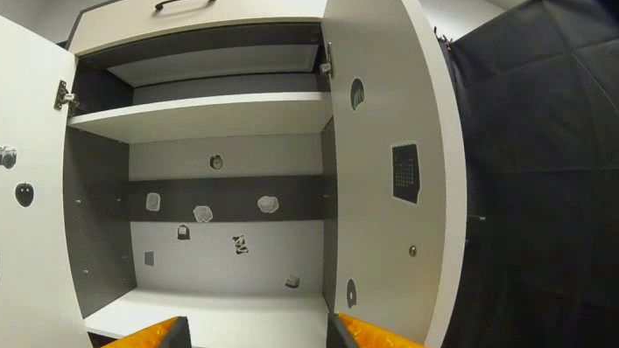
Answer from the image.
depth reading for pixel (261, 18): 18.5 centimetres
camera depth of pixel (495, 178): 45.1 centimetres
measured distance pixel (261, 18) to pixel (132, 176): 24.9 centimetres
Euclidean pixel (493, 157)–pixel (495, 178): 4.5 centimetres
